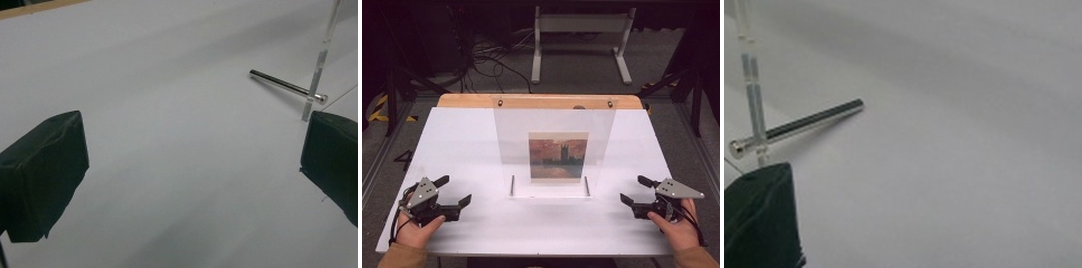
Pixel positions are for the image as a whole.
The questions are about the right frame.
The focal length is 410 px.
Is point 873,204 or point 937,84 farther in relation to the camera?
point 937,84

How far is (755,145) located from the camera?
0.190 metres

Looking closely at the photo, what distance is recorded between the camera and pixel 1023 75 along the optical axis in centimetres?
24.1

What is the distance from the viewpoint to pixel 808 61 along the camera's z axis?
0.256m

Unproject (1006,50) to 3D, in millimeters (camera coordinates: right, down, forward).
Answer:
(66, -53, 263)

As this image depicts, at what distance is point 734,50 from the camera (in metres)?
0.269

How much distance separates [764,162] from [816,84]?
0.065m

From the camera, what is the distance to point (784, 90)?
23.2 cm

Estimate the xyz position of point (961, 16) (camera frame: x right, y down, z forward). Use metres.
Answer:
(0.043, -0.085, 0.304)

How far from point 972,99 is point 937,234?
0.300 ft

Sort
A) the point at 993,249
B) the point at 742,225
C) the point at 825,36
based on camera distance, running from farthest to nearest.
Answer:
1. the point at 825,36
2. the point at 993,249
3. the point at 742,225

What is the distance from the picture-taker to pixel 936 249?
0.150 metres

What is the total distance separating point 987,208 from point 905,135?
5.6 centimetres

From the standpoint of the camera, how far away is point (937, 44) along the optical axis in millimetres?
270

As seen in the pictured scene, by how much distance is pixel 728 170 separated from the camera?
184mm

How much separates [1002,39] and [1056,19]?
53 millimetres

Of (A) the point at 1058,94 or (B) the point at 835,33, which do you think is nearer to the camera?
(A) the point at 1058,94
